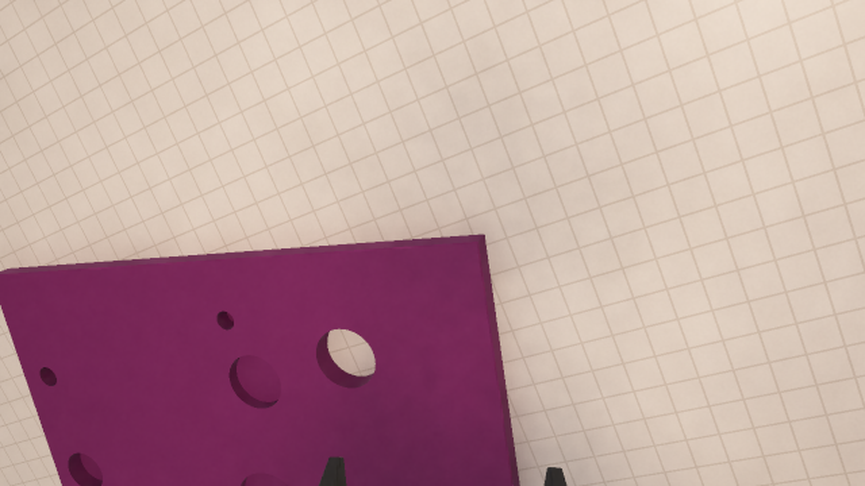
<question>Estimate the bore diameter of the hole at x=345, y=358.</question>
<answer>0.02 meters</answer>
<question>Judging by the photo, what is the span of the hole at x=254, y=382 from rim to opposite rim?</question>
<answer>0.02 meters</answer>
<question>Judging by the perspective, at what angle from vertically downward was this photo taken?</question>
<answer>25 degrees</answer>
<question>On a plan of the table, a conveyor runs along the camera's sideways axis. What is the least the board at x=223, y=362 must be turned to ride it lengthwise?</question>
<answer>9 degrees</answer>
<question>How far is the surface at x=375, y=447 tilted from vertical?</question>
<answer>90 degrees</answer>
